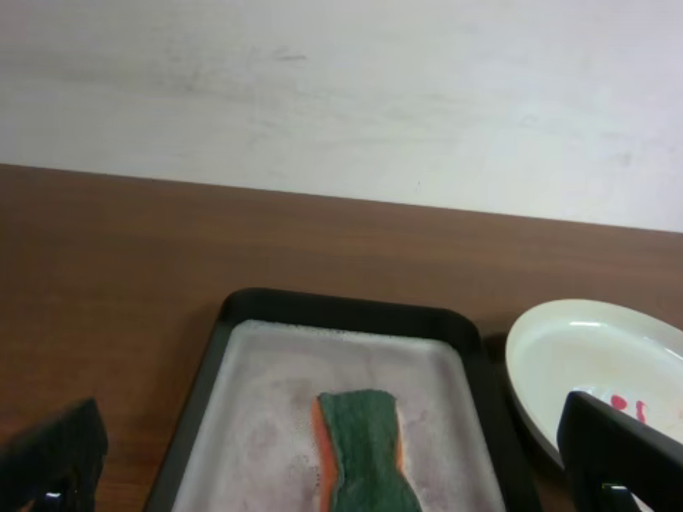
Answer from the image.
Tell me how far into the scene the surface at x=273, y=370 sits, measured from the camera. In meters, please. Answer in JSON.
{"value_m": 0.317}
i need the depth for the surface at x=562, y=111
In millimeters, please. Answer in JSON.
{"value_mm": 585}
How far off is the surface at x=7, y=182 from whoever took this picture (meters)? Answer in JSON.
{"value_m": 0.545}
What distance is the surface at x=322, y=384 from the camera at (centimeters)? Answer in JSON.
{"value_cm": 31.1}
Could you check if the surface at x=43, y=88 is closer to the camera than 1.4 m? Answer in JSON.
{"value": true}
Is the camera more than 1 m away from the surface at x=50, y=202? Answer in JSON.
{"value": false}
